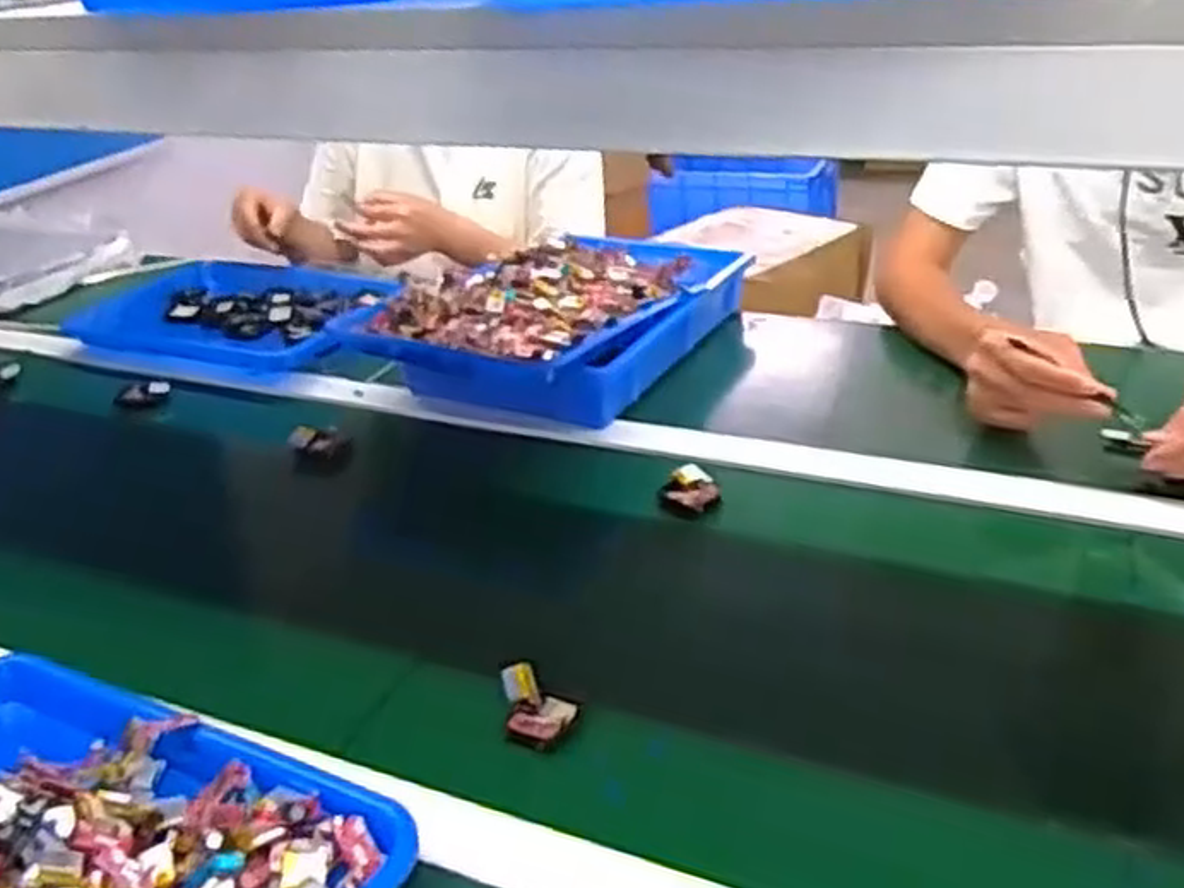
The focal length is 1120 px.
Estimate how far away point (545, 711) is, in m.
0.65
